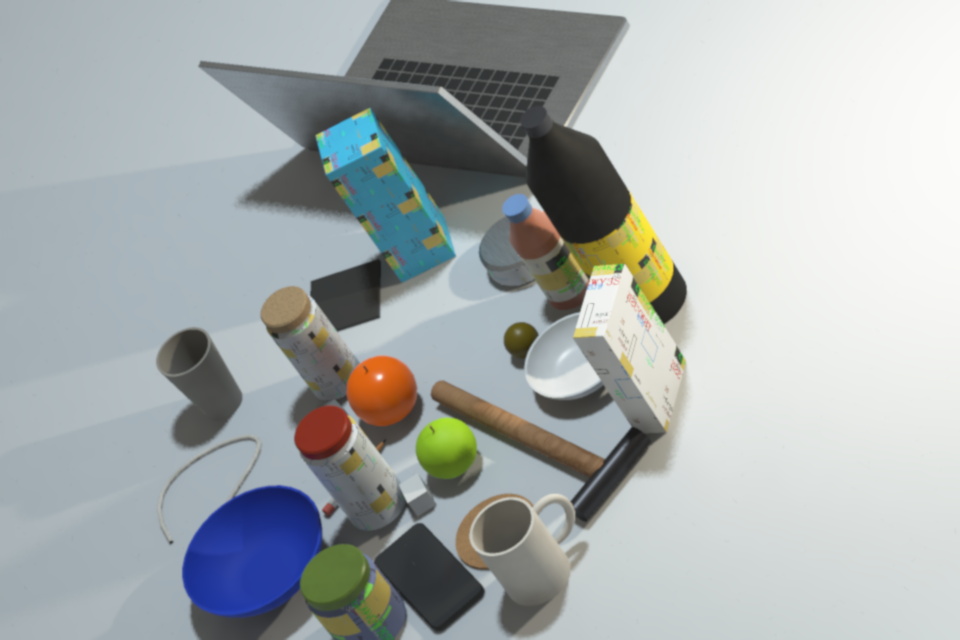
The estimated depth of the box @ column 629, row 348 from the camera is 3.81 metres.
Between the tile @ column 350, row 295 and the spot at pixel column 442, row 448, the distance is 0.35 metres.
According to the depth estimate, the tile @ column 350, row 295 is 4.21 metres from the camera.
